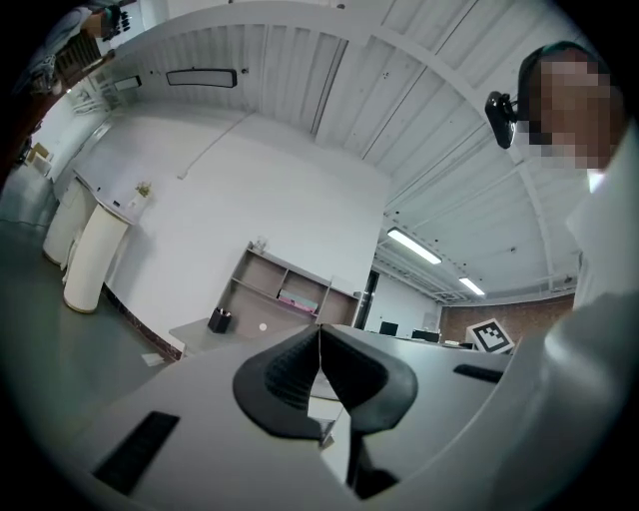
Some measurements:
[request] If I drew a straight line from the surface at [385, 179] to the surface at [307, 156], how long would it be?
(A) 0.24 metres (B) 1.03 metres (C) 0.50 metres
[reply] (B) 1.03 metres
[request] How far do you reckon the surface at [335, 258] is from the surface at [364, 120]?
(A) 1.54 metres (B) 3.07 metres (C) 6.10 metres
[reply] (A) 1.54 metres
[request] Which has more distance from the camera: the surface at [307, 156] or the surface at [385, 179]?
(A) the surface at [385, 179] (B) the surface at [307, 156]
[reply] (A) the surface at [385, 179]
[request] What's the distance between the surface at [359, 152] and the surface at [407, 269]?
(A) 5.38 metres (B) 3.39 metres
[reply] (B) 3.39 metres
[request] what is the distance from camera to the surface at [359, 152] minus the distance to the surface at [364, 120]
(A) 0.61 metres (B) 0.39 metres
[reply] (B) 0.39 metres
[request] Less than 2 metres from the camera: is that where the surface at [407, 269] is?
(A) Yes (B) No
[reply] (B) No
